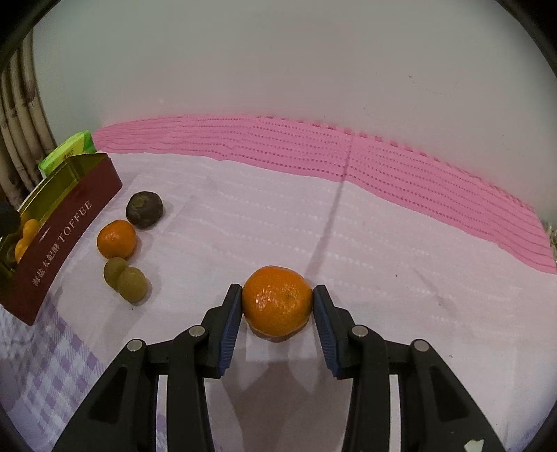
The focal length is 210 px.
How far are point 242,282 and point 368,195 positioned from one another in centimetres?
15.0

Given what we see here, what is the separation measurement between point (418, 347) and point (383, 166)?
237mm

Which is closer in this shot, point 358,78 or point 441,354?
point 441,354

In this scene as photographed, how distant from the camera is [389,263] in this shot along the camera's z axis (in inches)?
6.09

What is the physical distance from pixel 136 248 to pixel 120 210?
7.3cm

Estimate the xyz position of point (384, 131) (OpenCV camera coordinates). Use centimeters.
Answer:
(16.9, -16.5, 27.8)

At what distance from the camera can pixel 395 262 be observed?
0.155 metres

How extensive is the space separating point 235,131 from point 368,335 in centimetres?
31.3

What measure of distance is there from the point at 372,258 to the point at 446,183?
200 millimetres

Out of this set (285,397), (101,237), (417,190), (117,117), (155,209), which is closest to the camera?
(285,397)

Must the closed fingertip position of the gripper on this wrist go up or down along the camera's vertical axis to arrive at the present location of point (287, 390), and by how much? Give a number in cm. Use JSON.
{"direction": "down", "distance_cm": 5.4}

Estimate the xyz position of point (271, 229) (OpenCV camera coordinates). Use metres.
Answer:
(-0.005, -0.005, 0.177)

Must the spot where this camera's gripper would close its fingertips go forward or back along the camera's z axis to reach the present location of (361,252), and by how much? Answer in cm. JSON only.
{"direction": "forward", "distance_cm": 3.1}

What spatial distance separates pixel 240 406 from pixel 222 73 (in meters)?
0.429

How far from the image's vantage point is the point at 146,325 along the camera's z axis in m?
0.122

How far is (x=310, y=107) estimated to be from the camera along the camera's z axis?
294mm

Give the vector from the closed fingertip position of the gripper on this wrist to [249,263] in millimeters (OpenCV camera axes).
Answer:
(-22, -16, 28)

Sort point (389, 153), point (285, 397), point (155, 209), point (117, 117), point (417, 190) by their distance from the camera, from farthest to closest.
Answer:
point (117, 117)
point (389, 153)
point (417, 190)
point (155, 209)
point (285, 397)

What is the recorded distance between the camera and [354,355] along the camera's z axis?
0.068 metres

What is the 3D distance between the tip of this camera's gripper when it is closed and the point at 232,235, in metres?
0.069

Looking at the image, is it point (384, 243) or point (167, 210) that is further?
point (167, 210)

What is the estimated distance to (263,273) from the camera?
0.379ft

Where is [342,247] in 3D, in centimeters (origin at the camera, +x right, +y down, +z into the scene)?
(5.1, 0.9, 16.3)

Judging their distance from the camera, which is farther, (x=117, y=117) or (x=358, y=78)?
(x=117, y=117)

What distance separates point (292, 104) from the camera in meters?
0.298

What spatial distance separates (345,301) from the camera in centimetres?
13.5

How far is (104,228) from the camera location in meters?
0.142
